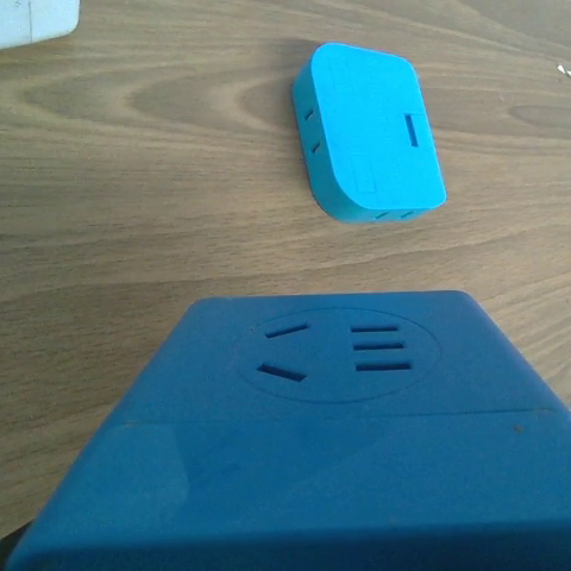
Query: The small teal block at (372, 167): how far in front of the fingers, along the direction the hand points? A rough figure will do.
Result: Depth-wise, along the approach, the small teal block at (372, 167) lies in front of the fingers by 100 mm.
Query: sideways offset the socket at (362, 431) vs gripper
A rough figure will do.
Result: For the fingers to line up with the socket at (362, 431), the hand should shift 2 mm right.
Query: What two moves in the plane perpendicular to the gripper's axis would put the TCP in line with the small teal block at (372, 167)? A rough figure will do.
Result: In the gripper frame, pointing the fingers straight at the small teal block at (372, 167) calls for a shift of 12 mm right and 40 mm up.
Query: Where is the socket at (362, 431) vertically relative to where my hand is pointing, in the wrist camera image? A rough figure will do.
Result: In the eye-in-hand camera, the up/down gap between the gripper's aim and the socket at (362, 431) is 37 mm up.
